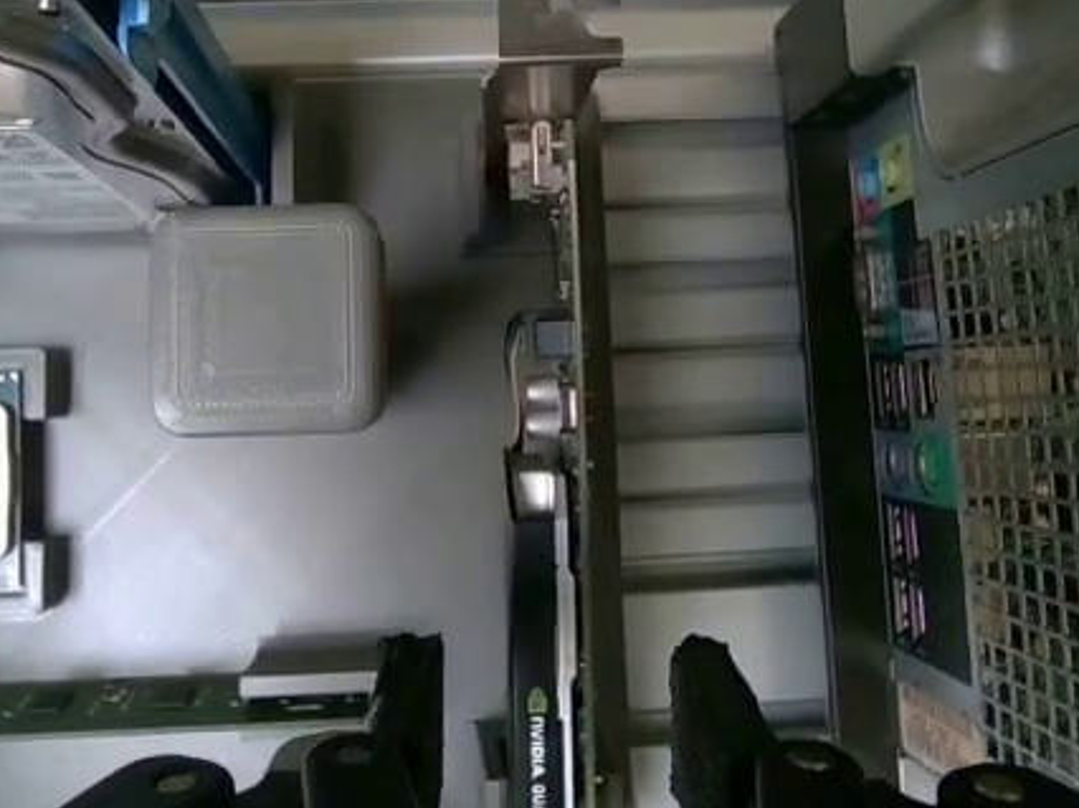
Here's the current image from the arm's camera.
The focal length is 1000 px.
<question>In standard image pixel coordinates, would the check x(the gpu) < x(the grey block @ (269, 322)) pass?</question>
<answer>No.</answer>
<question>If you read the image row by row starting at the bottom edge, which of the grey block @ (269, 322) or the gpu comes up first?</question>
<answer>The gpu.</answer>
<question>If the robot finishes with the gpu and moves on to the grey block @ (269, 322), is its sideways motion in the image to the right or left?</question>
<answer>Left.</answer>
<question>If a point cloud filter discards everything beyond a cutoff distance, which of the grey block @ (269, 322) or the gpu could survive while the other is cut?</question>
<answer>The grey block.</answer>
